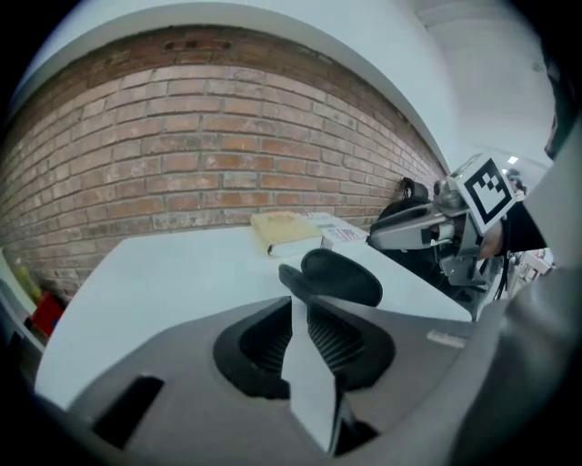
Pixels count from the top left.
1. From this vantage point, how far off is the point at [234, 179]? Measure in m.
0.404
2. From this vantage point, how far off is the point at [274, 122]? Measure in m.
0.380
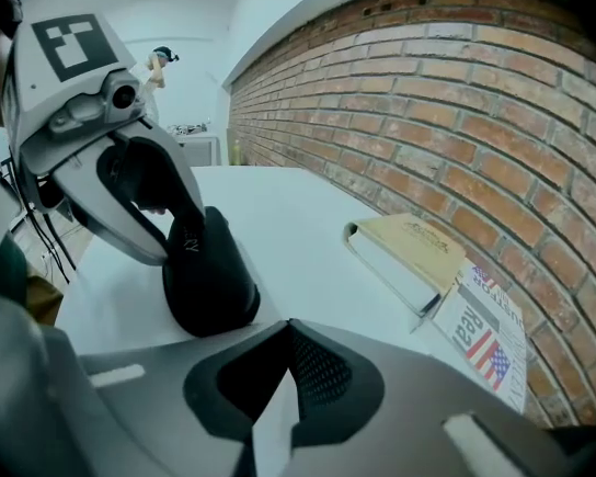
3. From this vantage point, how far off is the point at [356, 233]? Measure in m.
0.244
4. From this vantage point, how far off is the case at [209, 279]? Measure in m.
0.102
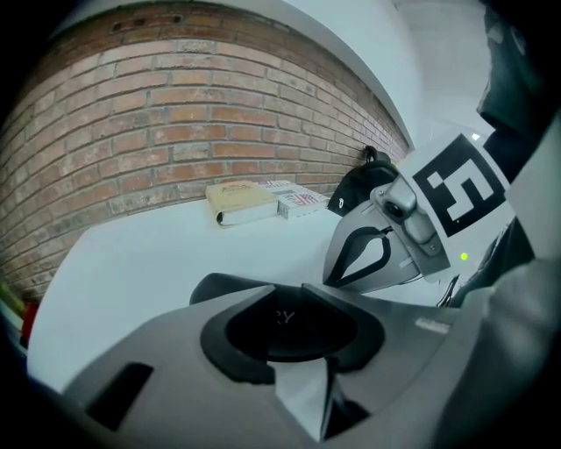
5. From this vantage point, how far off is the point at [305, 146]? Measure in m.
0.549
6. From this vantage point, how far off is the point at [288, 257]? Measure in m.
0.229
